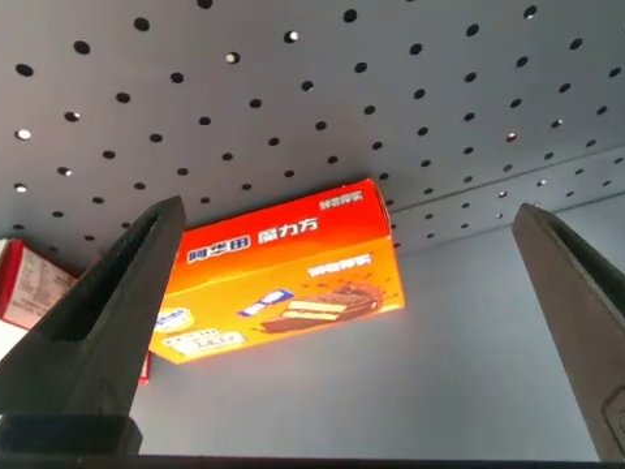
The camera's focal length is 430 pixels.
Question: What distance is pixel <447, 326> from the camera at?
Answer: About 10.9 in

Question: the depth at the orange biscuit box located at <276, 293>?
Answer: About 9.8 in

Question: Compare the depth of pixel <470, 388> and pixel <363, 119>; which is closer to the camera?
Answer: Pixel <363, 119>

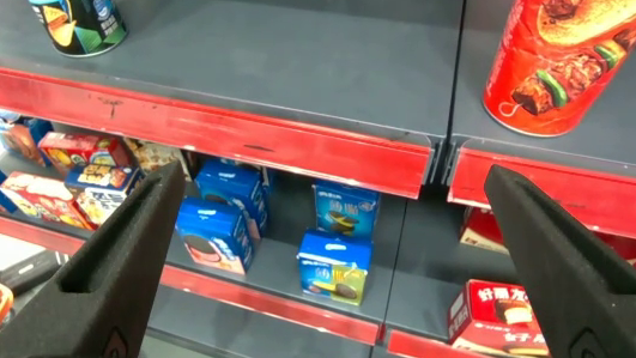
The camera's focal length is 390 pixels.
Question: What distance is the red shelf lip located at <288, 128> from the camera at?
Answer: About 11.4 in

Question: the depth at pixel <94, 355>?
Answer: About 2.7 in

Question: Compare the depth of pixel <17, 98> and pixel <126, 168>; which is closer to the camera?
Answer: Pixel <17, 98>

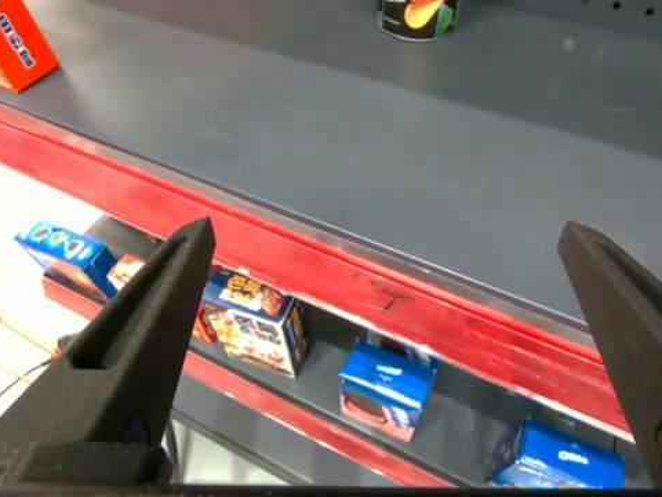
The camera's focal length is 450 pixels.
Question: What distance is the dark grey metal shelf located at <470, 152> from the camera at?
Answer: About 11.3 in

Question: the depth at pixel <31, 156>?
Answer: About 12.4 in

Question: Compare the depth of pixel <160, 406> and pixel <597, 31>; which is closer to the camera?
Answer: Pixel <160, 406>

